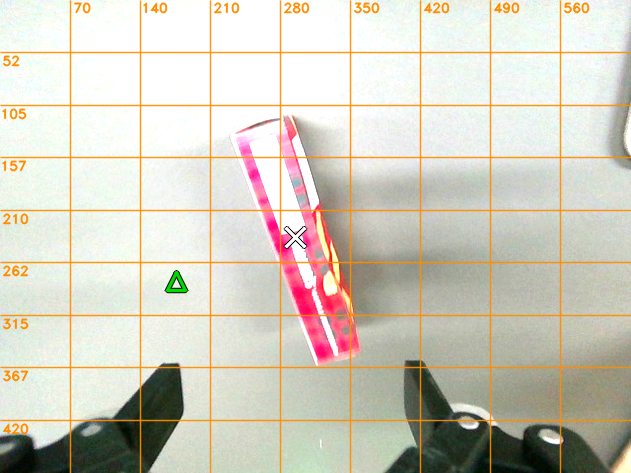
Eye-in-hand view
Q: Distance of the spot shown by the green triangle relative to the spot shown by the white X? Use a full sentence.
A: The estimated distance from the spot shown by the green triangle to the spot shown by the white X is 19.2 cm.
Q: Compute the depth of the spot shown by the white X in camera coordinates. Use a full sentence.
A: The spot shown by the white X appears at a camera distance of 31.2 cm.
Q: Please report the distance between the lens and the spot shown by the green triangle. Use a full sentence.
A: The distance between the lens and the spot shown by the green triangle is 43.3 cm.
